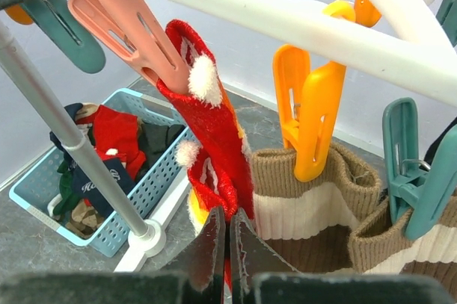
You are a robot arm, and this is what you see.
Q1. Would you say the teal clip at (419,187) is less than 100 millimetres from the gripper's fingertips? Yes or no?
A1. Yes

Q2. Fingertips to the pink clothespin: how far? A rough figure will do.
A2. 72 millimetres

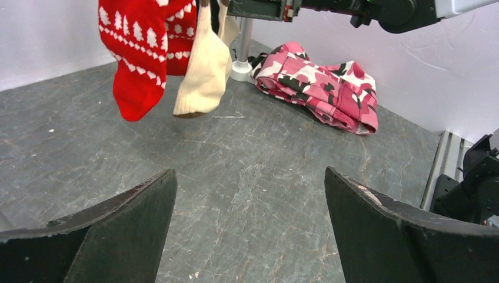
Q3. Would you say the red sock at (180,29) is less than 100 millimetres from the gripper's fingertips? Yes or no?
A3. No

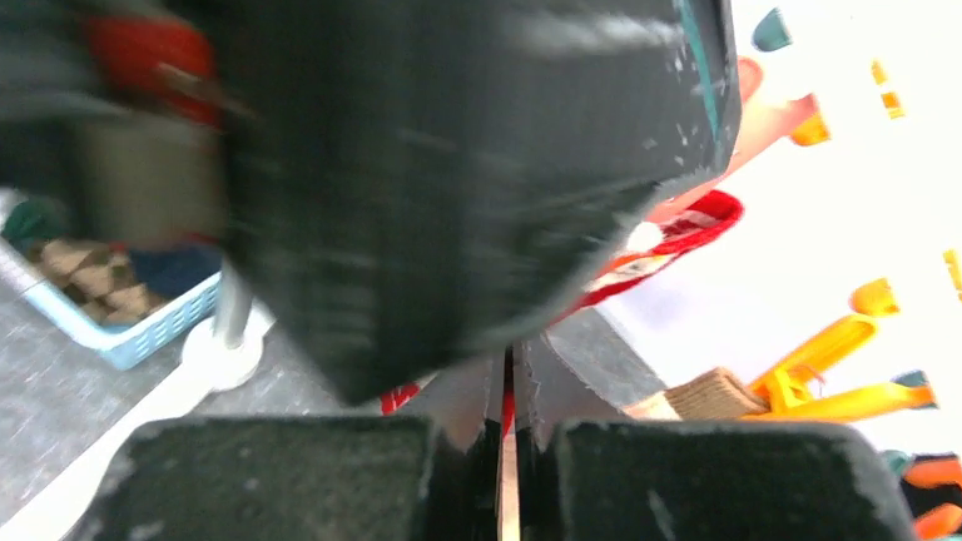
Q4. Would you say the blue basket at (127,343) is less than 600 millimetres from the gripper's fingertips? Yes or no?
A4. Yes

